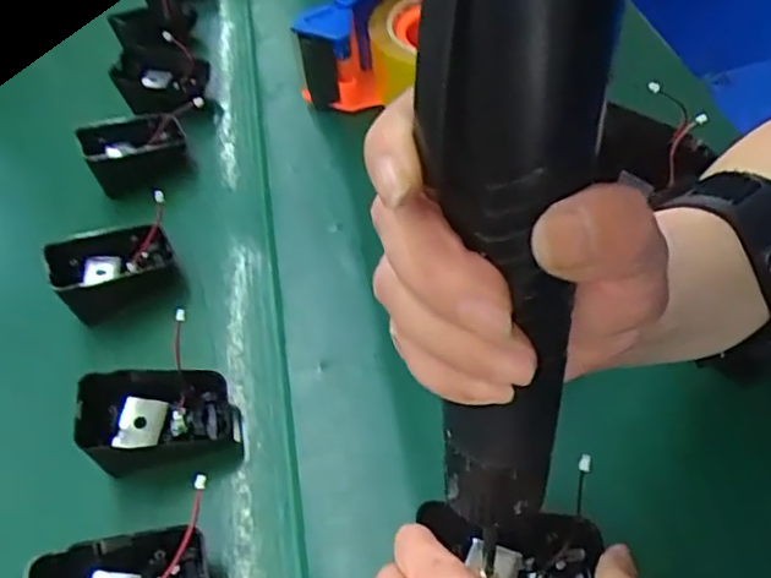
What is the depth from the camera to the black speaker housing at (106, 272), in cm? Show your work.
Edges: (52, 289), (174, 253)
Actual span across the view ~ 7.5 cm
Apparent span = sqrt((174 - 52)**2 + (289 - 253)**2) = 127 px
Focal length ~ 710 px
Distance from the camera = focal length * actual span / apparent span = 710 * 7.5 / 127 = 41.9 cm
